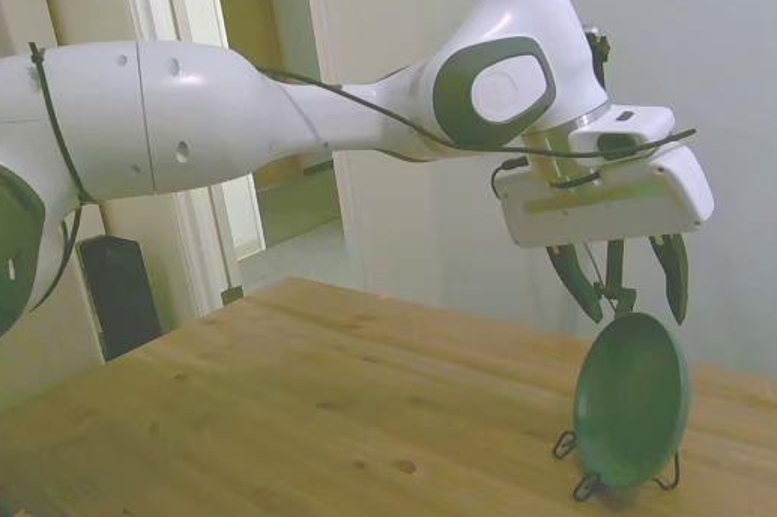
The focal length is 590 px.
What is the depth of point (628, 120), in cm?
49.7
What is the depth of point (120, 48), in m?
0.389
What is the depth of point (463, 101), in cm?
45.8
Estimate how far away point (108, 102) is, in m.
0.370
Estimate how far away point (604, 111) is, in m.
0.513
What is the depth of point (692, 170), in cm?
48.4
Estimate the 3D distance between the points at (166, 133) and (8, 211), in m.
0.100
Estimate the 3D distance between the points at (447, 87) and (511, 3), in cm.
9.8
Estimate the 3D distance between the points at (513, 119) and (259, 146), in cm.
19.8
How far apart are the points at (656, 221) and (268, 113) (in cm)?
34.2
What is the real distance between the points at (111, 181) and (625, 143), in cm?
39.3
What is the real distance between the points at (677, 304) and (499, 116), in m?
0.253
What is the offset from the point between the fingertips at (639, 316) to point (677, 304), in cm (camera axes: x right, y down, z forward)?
1.4, -1.9, -4.7
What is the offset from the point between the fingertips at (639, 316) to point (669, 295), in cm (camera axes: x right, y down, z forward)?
0.7, -2.8, -4.5
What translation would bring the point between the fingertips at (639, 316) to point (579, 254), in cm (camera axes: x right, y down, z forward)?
-5.4, -6.0, 1.9
